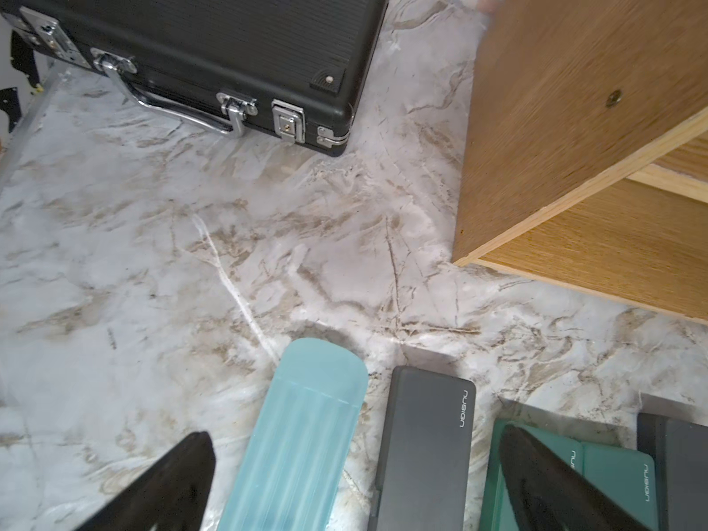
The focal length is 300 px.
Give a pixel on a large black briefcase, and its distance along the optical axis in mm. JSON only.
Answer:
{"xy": [213, 54], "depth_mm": 241}

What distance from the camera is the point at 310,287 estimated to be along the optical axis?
0.890 ft

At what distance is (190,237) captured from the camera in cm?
26.7

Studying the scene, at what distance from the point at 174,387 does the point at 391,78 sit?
0.35 m

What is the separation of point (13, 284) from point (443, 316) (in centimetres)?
36.0

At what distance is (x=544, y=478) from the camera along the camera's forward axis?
71 mm

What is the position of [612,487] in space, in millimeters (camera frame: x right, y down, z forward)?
(214, 172, 238)

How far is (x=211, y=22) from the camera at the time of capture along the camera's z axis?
24.7 centimetres

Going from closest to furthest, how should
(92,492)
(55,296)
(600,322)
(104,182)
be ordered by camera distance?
(92,492)
(55,296)
(104,182)
(600,322)

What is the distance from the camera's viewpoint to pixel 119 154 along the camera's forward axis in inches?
10.86

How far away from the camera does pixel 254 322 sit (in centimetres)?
25.8

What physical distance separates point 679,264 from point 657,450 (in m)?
0.18

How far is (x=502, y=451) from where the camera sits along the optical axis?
92 millimetres

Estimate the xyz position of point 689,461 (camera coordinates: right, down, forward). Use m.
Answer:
(0.293, 0.160, 0.251)

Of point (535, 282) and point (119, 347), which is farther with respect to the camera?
point (535, 282)

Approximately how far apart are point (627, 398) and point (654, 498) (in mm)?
78

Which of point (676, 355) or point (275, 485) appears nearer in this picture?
point (275, 485)

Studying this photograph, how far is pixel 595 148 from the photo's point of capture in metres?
0.15
